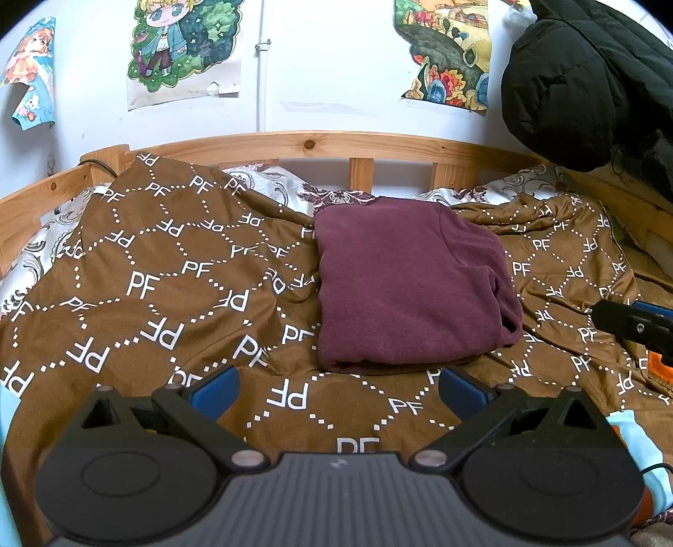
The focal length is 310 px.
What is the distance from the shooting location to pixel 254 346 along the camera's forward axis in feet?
0.87

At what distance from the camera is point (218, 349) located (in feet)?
0.83

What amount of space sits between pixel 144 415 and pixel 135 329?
0.641ft

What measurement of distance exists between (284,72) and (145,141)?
1.095 feet

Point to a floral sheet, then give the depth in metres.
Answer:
(332,195), 0.592 metres

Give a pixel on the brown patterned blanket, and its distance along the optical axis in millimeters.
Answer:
(168, 286), 279 millimeters

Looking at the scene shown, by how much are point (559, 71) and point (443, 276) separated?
42.1 centimetres

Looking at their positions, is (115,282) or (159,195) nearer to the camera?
(115,282)

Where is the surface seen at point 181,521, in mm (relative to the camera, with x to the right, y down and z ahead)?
(-25, 37, 35)

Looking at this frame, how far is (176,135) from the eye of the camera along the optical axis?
0.54 meters

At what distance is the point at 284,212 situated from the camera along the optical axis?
47.5 cm

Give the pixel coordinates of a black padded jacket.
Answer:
[589,76]

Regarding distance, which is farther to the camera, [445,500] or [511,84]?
[511,84]

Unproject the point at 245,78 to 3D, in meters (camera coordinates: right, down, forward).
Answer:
(-0.196, -0.441, 0.518)

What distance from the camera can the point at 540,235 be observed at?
18.20 inches

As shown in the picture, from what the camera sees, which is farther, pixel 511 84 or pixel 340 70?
pixel 340 70

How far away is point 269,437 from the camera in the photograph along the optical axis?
0.21 meters

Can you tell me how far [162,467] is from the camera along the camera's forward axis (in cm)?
4.7

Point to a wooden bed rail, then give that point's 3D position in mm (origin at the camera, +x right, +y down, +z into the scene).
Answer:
(337, 145), at (-6, -286, 568)

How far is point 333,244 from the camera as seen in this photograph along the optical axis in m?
0.38

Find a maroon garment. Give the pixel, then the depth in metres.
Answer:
(404, 282), 0.334 metres

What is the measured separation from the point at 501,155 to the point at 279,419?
0.73m
